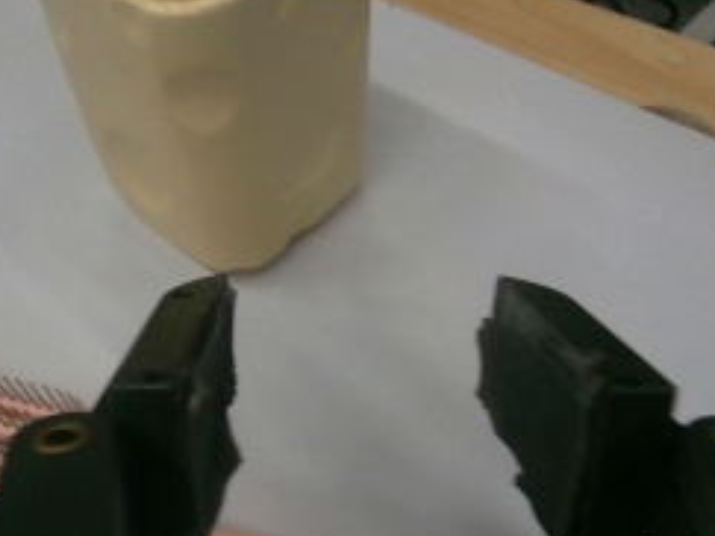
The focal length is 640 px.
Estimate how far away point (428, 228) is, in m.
0.25
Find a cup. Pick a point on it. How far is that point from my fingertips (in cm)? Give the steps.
Where the fingertips would meet: at (346, 331), depth ≈ 11.2 cm
Cup: at (207, 30), depth ≈ 15.4 cm
Forward = object depth - fingertip depth = 15.4 - 11.2 = 4.2 cm
Right of the fingertips ≈ -3.0 cm
Down from the fingertips ≈ -7.0 cm
Straight-line distance = √(forward² + right² + down²) = √(4.2² + (-3.0)² + (-7.0)²) = 8.7 cm
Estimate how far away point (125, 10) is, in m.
0.15
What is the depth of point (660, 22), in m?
1.37
